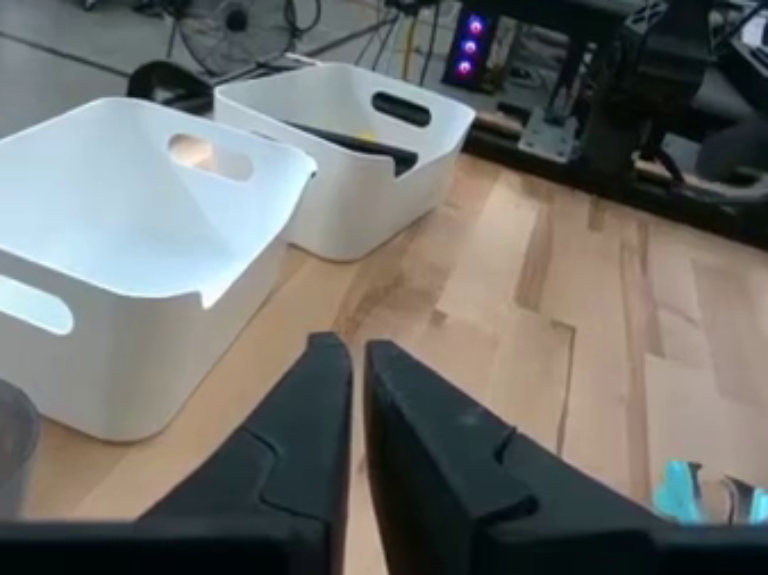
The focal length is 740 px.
Q1. left or right of the gripper, the white bin at (94, 253)?
A1. left

Q2. How far should I advance the hand so its fingertips are level with the white bin at (94, 253)? Use cm. Roughly is fine.
A2. around 31 cm

